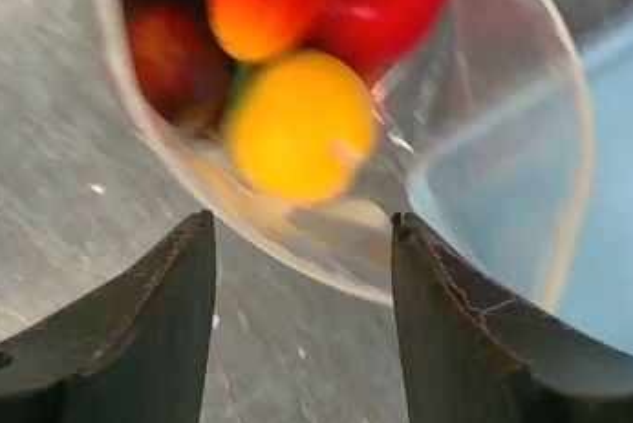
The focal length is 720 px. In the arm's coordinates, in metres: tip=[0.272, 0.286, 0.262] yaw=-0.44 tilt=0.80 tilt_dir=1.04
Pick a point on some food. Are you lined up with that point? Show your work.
Food: at (300, 125)
Going straight down, the gripper lands at: (273, 157)
Error right in the picture ≈ 0.010 m
Error up in the picture ≈ 0.011 m
Picture right, in the arm's axes = (cos(yaw), sin(yaw)) = (cos(-0.44), sin(-0.44)) = (0.905, -0.426)
Picture up, in the arm's axes = (-sin(yaw), cos(yaw)) = (0.426, 0.905)
Move = error right × picture right + error up × picture up = 0.010 × (0.905, -0.426) + 0.011 × (0.426, 0.905) = (0.014, 0.006) m
Target = tip + move = (0.272, 0.286) + (0.014, 0.006) = (0.286, 0.292) m
Length of the move = √(0.014² + 0.006²) = 0.015 m
Lined up (within 0.02 m)? 0.015 < 0.02, so yes
